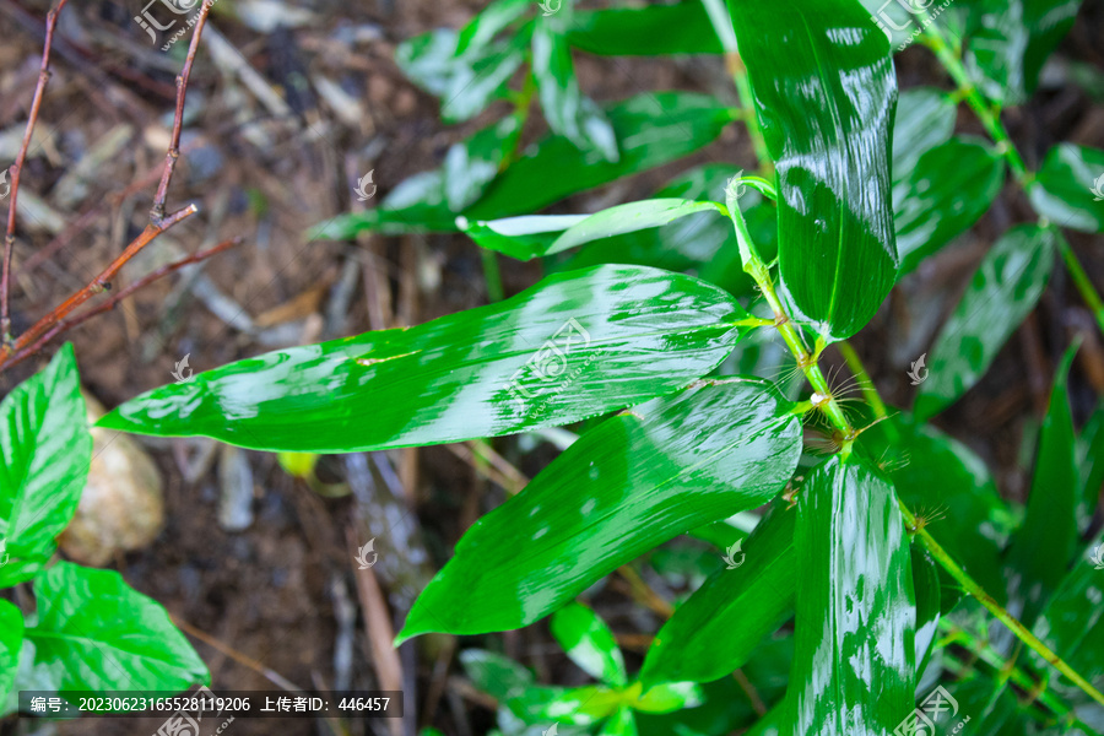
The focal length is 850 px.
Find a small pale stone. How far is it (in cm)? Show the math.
Pixel: (114, 499)
Endpoints: (102, 406), (106, 563)
Size in pixels = √((106 − 102)² + (563 − 406)²) = 157 px
True size ≈ 4.7 cm
Distance = focal length × true size ÷ size in pixels = 850 × 4.7 ÷ 157 = 25.4 cm
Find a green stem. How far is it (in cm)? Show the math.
Pixel: (978, 102)
Endpoints: (927, 26), (1029, 184)
Size in pixels = √((1029 − 927)² + (184 − 26)²) = 188 px
True size ≈ 5.0 cm
Distance = focal length × true size ÷ size in pixels = 850 × 5.0 ÷ 188 = 22.6 cm
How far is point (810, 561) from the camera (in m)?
0.15
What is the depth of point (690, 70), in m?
0.32
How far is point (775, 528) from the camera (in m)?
0.16
